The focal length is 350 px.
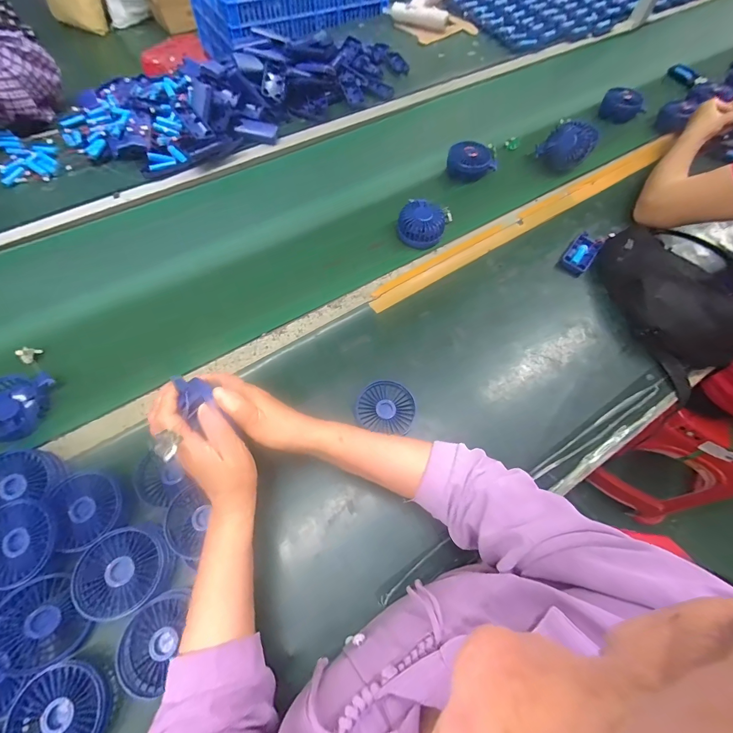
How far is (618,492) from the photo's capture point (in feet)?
3.484

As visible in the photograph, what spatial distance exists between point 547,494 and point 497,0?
1300mm

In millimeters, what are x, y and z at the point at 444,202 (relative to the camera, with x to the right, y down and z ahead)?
(174, -365, 787)

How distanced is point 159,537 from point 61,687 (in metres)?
0.152

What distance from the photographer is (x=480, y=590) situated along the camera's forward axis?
0.293 meters

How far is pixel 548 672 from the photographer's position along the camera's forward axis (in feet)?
0.668

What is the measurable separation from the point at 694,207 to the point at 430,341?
1.781 feet

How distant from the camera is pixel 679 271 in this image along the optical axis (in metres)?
0.564

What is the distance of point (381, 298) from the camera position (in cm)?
58.6

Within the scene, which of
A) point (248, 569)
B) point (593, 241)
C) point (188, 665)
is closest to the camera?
point (188, 665)

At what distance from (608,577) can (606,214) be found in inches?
26.31

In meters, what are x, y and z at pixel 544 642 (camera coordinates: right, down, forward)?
(0.107, 0.166, 0.212)

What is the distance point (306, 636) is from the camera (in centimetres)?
39.2

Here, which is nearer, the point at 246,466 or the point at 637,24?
the point at 246,466

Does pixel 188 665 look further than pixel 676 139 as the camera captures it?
No

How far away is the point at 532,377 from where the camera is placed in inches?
21.52

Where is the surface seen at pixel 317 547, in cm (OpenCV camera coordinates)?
(-6.1, 22.4, 43.7)

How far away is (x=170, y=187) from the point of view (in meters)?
0.680

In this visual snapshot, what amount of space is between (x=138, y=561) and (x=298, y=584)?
0.602 ft

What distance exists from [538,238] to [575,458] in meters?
0.399

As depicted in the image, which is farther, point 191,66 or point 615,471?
point 615,471

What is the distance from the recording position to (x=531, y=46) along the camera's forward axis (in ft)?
2.940

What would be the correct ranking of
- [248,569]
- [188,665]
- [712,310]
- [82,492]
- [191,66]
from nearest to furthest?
[188,665], [248,569], [82,492], [712,310], [191,66]
